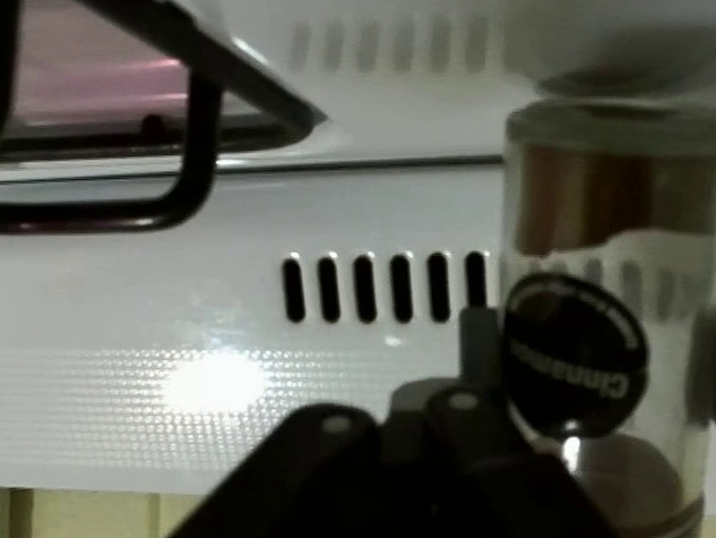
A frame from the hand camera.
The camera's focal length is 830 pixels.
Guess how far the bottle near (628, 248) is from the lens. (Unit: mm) 138 mm.
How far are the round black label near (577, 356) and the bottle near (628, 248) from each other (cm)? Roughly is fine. 2 cm.
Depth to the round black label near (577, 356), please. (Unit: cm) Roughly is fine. 14 cm.
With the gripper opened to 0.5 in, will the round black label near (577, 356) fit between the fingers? No.
